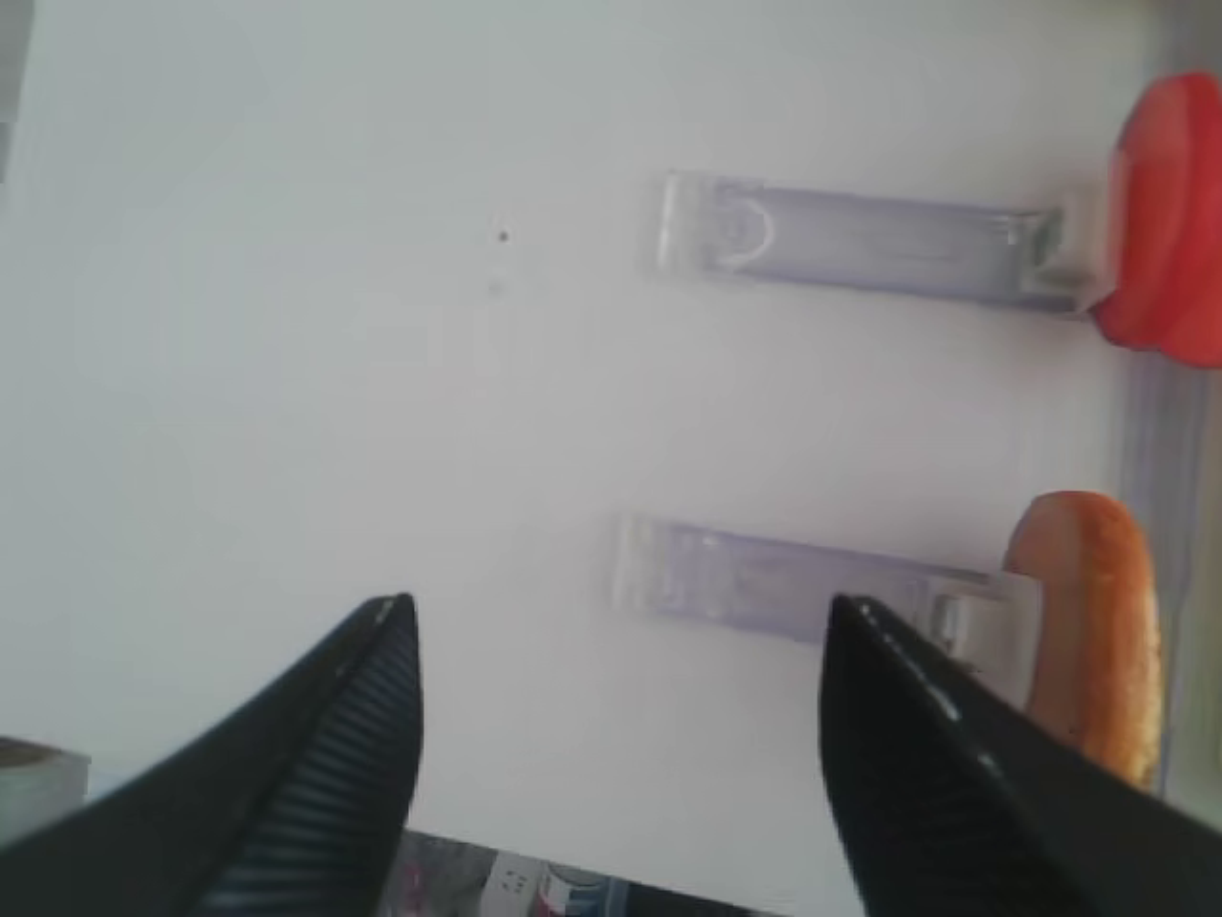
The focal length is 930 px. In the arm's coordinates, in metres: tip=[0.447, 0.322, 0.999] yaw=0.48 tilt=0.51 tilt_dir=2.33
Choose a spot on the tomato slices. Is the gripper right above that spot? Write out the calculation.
Tomato slices: pixel (1165, 213)
Where the gripper would land: (705, 562)
Error right in the picture ≈ 0.135 m
Error up in the picture ≈ 0.101 m
Picture right, in the arm's axes = (cos(yaw), sin(yaw)) = (cos(0.48), sin(0.48)) = (0.887, 0.462)
Picture up, in the arm's axes = (-sin(yaw), cos(yaw)) = (-0.462, 0.887)
Move = error right * picture right + error up * picture up = 0.135 * (0.887, 0.462) + 0.101 * (-0.462, 0.887) = (0.073, 0.152) m
New position = tip + move = (0.447, 0.322) + (0.073, 0.152) = (0.520, 0.474) m
Length of the move = sqrt(0.073^2 + 0.152^2) = 0.169 m
Lined up (within 0.02 m)? 0.169 >= 0.02, so no
